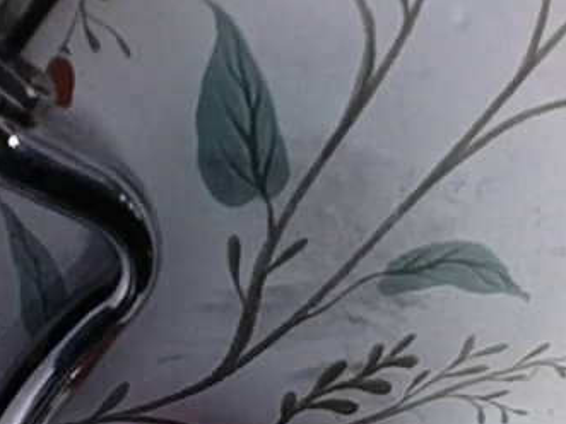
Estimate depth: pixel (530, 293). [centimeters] 9.7 cm
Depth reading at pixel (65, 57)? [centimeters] 8.8 cm
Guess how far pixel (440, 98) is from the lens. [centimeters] 8.9 cm
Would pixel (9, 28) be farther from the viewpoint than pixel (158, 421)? No
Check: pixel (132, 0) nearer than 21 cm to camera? Yes
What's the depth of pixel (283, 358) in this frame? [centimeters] 10.0 cm
